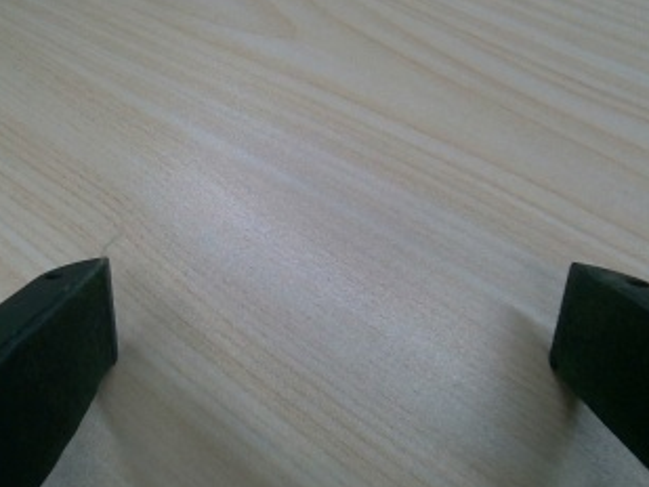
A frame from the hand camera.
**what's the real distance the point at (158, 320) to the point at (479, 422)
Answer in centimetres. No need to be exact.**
7 cm

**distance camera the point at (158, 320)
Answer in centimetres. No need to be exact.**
10 cm

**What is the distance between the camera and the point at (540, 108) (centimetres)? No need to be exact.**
13 cm

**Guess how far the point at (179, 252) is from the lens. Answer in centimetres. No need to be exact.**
11 cm

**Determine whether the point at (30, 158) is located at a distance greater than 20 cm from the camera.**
no

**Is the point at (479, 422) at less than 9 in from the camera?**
yes

